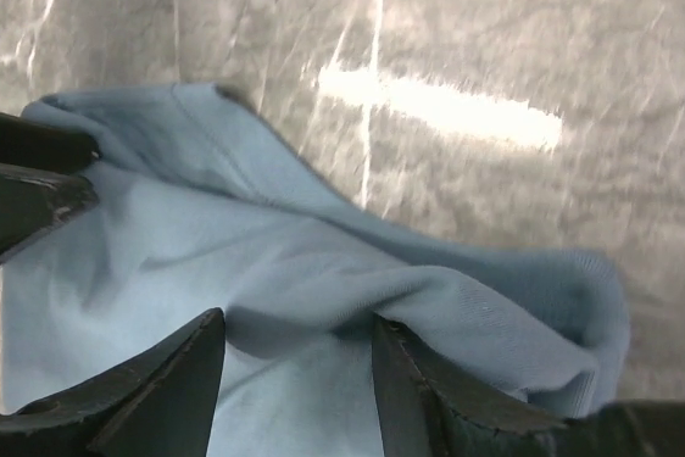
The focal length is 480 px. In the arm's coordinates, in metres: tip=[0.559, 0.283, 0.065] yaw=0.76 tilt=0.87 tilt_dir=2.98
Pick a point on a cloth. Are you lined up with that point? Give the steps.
Cloth: pixel (212, 218)
Where the gripper would land if lowered straight down: (303, 315)
Error right in the picture ≈ -0.061 m
Error up in the picture ≈ 0.023 m
Picture right, in the arm's axes = (cos(yaw), sin(yaw)) = (cos(0.76), sin(0.76)) = (0.725, 0.689)
Picture up, in the arm's axes = (-sin(yaw), cos(yaw)) = (-0.689, 0.725)
Move = error right · picture right + error up · picture up = -0.061 · (0.725, 0.689) + 0.023 · (-0.689, 0.725) = (-0.060, -0.025) m
Target = tip + move = (0.559, 0.283) + (-0.060, -0.025) = (0.499, 0.258) m
Distance to move = √((-0.060)² + (-0.025)²) = 0.065 m
Lined up (within 0.02 m)? 0.065 ≥ 0.02, so no
